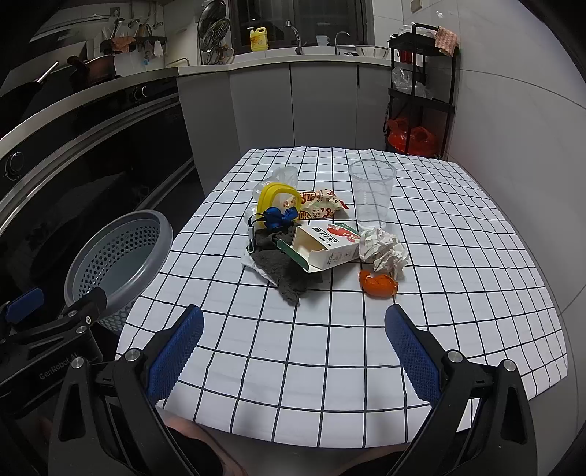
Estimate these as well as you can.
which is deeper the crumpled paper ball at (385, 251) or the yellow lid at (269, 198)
The farther one is the yellow lid.
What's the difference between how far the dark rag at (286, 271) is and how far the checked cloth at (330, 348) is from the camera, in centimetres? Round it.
5 centimeters, approximately.
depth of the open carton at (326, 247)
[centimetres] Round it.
Roughly 23 centimeters from the viewpoint.
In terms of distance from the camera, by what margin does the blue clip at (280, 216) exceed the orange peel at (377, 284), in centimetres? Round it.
Around 5 centimeters, I think.
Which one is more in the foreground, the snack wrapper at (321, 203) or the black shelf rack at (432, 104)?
The snack wrapper is closest.
